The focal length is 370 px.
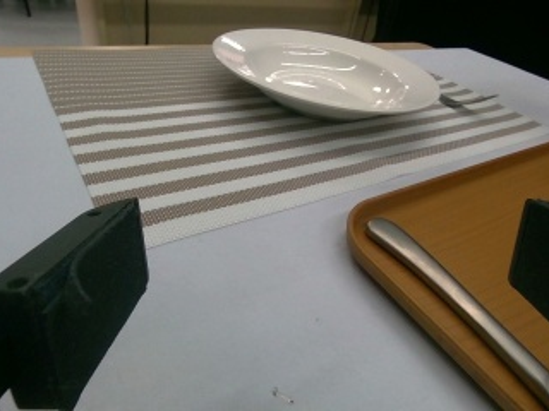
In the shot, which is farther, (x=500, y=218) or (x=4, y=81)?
(x=4, y=81)

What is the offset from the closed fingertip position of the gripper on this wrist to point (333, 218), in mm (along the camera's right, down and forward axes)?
(21, 6, 109)

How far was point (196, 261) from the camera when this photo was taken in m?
0.180

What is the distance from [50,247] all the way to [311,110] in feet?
0.841

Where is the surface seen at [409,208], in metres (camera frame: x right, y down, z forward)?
(0.085, 0.002, 0.232)

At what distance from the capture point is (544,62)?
40.61 inches

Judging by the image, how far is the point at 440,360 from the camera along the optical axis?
0.154m

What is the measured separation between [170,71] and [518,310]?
0.343 m

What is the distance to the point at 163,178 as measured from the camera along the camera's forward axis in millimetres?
226

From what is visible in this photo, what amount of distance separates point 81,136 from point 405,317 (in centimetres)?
22.7

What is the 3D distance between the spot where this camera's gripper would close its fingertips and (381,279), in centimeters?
7.8

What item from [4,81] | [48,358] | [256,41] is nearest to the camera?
[48,358]

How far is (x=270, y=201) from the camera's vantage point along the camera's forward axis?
22.4cm

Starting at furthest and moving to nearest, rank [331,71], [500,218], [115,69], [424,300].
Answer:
[331,71], [115,69], [500,218], [424,300]

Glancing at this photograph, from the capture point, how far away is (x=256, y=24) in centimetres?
163.0

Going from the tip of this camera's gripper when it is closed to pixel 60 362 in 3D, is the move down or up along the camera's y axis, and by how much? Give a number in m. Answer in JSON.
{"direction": "down", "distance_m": 0.023}

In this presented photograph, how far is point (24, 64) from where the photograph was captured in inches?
12.98

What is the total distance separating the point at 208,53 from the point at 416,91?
0.764 ft

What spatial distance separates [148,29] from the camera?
4.578 feet

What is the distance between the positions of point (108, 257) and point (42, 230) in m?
0.131

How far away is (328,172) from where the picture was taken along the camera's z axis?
25.9cm

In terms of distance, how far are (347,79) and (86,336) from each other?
0.385 meters

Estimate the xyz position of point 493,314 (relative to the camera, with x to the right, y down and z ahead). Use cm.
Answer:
(10.5, 5.2, 17.4)

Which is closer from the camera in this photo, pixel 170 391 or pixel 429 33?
pixel 170 391

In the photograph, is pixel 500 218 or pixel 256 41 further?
pixel 256 41

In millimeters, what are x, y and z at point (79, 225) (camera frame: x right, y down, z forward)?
(-40, 4, 77)

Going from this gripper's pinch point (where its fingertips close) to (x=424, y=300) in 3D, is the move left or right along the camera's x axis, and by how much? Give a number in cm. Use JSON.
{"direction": "right", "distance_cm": 5.7}
